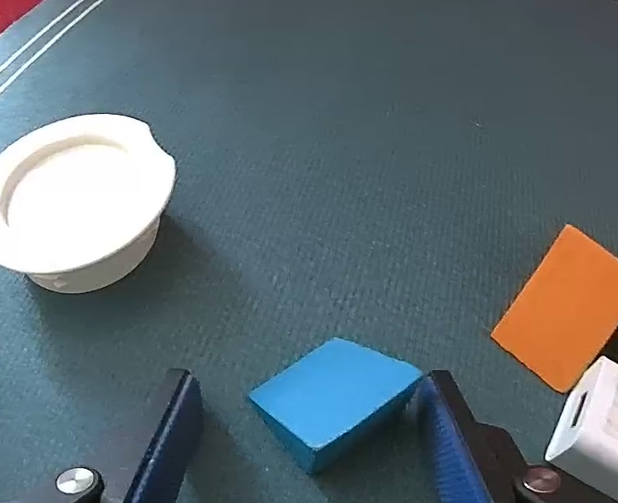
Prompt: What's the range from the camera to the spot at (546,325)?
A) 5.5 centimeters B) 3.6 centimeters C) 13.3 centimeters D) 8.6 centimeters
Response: C) 13.3 centimeters

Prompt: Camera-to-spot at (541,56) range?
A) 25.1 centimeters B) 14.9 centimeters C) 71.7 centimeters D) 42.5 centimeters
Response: A) 25.1 centimeters

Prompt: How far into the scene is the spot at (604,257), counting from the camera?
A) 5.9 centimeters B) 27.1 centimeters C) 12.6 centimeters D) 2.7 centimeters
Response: C) 12.6 centimeters

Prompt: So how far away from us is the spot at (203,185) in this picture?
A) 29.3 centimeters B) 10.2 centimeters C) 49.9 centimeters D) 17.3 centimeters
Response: D) 17.3 centimeters

